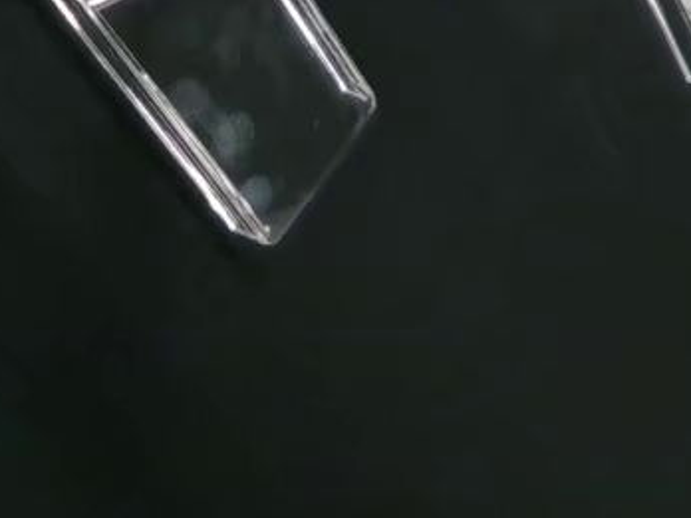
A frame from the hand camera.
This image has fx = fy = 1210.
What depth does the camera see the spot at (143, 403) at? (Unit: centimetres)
Depth: 39.1 cm.

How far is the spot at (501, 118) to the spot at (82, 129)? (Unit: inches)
Just about 9.4 in.

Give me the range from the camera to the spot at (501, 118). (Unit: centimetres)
The depth is 57.3 cm.

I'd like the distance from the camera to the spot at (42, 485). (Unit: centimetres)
The depth is 36.0 cm.

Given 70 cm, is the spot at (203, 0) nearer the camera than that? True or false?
True.

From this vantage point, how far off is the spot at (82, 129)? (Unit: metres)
Close to 0.394 m.

